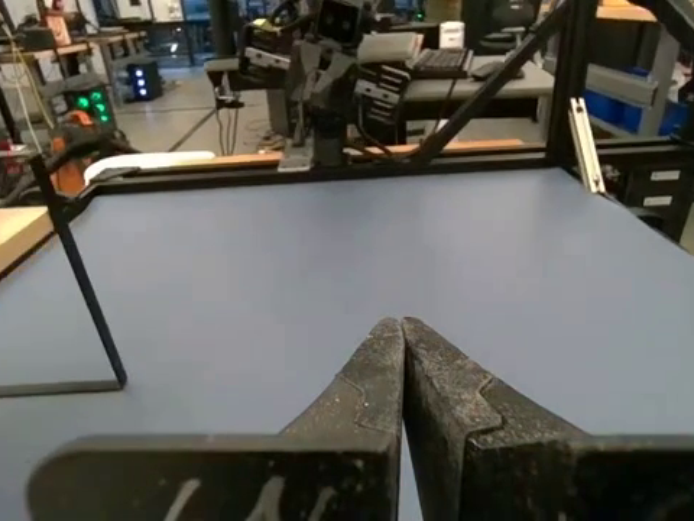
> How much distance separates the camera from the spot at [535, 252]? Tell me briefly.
Its depth is about 48.9 centimeters.
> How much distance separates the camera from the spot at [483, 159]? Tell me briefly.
Its depth is about 73.1 centimeters.
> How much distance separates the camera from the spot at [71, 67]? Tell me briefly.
Its depth is about 440.1 centimeters.
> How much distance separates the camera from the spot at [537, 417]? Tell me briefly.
Its depth is about 6.1 centimeters.
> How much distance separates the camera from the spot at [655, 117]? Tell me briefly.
Its depth is about 207.8 centimeters.
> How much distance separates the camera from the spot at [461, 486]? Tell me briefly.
Its depth is about 6.1 centimeters.
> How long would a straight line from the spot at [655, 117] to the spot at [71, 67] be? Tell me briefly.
About 473.7 centimeters apart.
